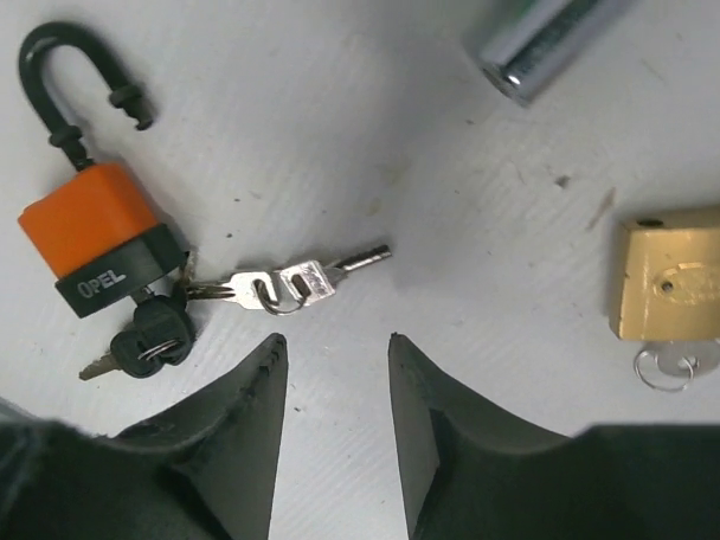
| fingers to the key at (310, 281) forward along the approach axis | 0.029 m |
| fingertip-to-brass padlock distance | 0.102 m |
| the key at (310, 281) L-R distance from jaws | 0.010 m to the left |
